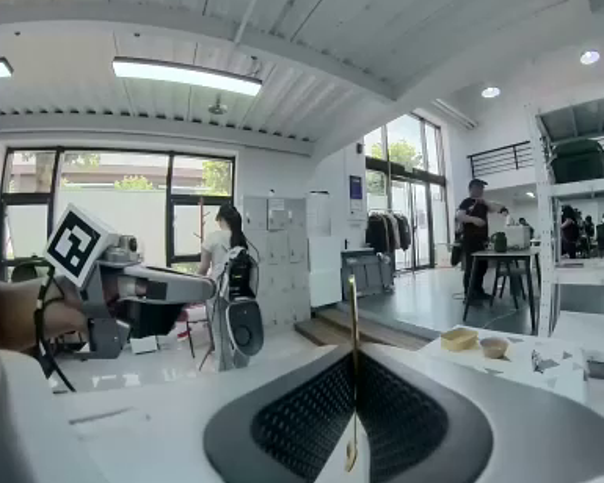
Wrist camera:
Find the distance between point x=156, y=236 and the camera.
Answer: Approx. 319 cm.
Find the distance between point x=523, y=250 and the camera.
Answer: Approx. 178 cm.
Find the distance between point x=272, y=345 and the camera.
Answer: Approx. 281 cm.
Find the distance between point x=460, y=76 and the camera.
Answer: Approx. 144 cm.
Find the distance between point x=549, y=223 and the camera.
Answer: Approx. 70 cm.
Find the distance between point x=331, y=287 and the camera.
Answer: Approx. 344 cm.
